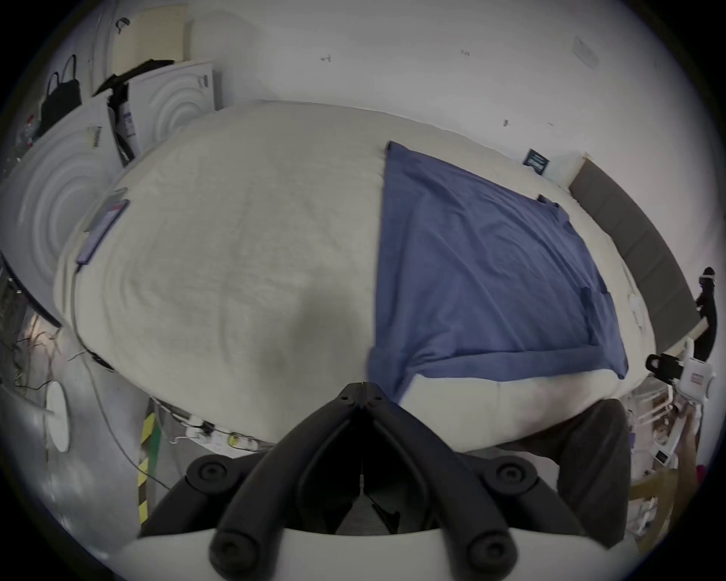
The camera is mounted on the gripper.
- pixel (212, 174) range from camera: 29 cm
- estimated depth of pixel (383, 318): 21 cm
- sensor-to-pixel (174, 315) distance: 17 cm
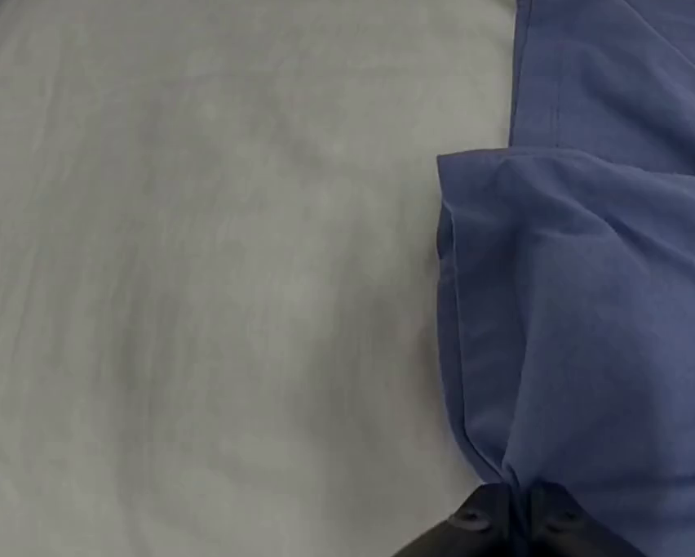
- pixel (597, 36) range from camera: 18 cm
- estimated depth of pixel (567, 20): 20 cm
- sensor-to-pixel (569, 77) distance: 18 cm
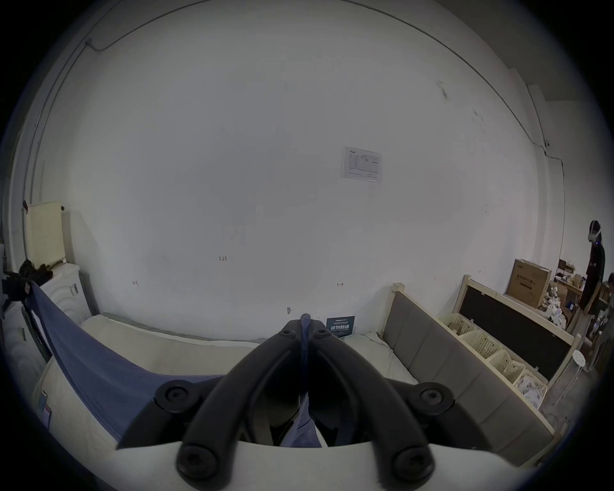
- pixel (206, 108) range from camera: 65 cm
- estimated depth of pixel (370, 93): 75 cm
- sensor-to-pixel (461, 227) distance: 105 cm
